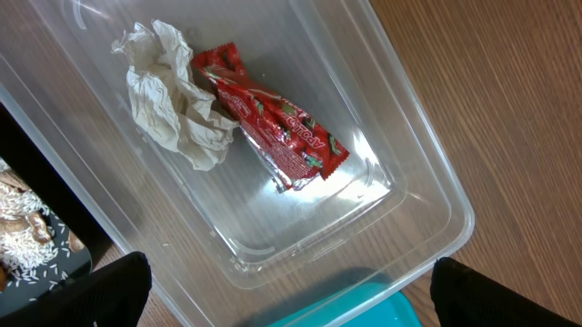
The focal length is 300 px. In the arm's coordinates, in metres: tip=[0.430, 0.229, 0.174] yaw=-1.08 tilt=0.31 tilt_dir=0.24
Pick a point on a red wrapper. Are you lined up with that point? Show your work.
Red wrapper: pixel (302, 153)
Going straight down, the gripper lands at: (277, 176)
Gap right in the picture ~ 0.019 m
Gap up in the picture ~ 0.021 m
Picture right, in the arm's axes = (cos(yaw), sin(yaw)) = (cos(-1.08), sin(-1.08)) = (0.471, -0.882)
Picture up, in the arm's axes = (-sin(yaw), cos(yaw)) = (0.882, 0.471)
Move = gap right * picture right + gap up * picture up = 0.019 * (0.471, -0.882) + 0.021 * (0.882, 0.471) = (0.027, -0.007) m
Goal = tip + move = (0.430, 0.229) + (0.027, -0.007) = (0.457, 0.222) m
Length of the move = sqrt(0.027**2 + (-0.007)**2) = 0.028 m
Lined up (within 0.02 m)? 0.028 >= 0.02, so no
